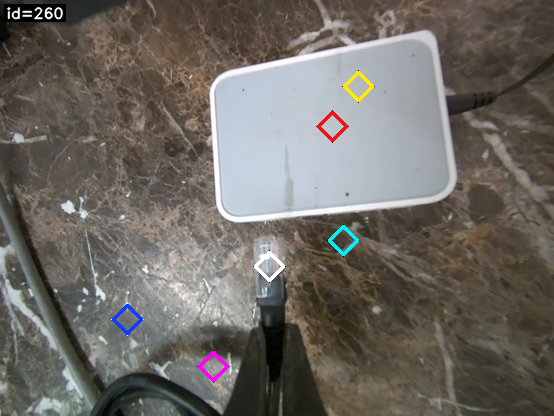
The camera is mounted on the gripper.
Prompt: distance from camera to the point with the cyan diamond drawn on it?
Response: about 121 mm

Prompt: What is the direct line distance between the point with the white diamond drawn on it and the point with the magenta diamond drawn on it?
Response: about 77 mm

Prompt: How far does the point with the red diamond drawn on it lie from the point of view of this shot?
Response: about 108 mm

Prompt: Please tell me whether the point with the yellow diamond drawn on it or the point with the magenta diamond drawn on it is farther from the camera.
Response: the point with the magenta diamond drawn on it

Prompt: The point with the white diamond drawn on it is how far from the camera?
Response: about 90 mm

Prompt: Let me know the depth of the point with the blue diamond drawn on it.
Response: about 138 mm

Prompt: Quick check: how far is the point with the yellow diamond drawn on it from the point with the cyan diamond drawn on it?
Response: about 70 mm

